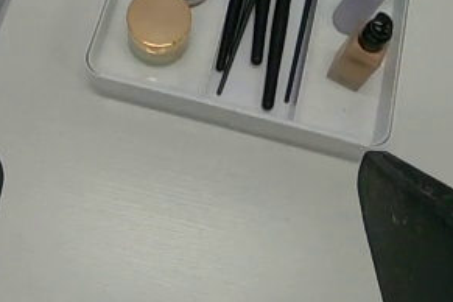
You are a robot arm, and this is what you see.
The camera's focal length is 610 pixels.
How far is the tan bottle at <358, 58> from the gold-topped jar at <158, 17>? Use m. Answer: 0.17
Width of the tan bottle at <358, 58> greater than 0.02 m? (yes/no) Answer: Yes
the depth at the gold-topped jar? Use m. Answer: 0.53
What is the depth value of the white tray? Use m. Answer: 0.55
